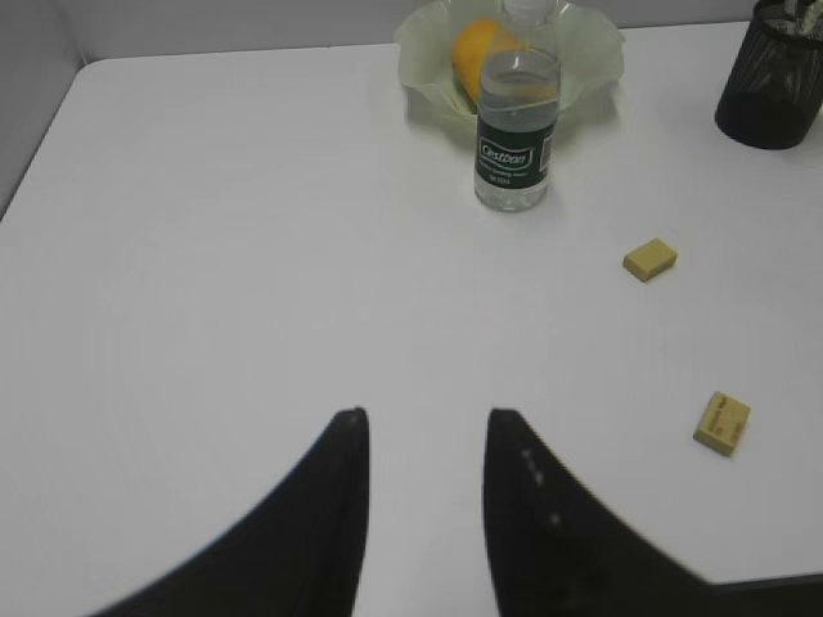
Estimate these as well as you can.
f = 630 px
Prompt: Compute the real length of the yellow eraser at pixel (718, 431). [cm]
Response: about 3.2 centimeters

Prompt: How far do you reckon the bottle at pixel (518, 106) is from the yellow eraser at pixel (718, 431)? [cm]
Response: about 24.2 centimeters

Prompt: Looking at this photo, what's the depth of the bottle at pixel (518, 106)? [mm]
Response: about 438 millimeters

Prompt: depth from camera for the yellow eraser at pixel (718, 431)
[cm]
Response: about 36.3 centimeters

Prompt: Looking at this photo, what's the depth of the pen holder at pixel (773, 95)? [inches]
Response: about 20.6 inches

